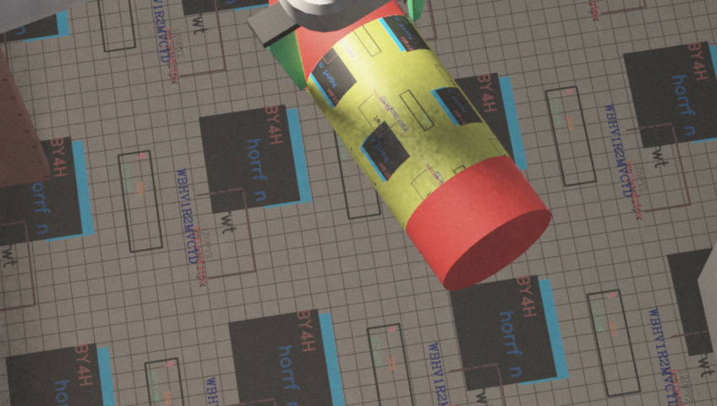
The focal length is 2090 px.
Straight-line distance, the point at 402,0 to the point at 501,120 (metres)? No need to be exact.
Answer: Roughly 0.2 meters
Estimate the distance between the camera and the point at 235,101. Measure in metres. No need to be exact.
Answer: Roughly 2.4 meters
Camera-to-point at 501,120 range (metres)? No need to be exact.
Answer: Roughly 2.4 meters
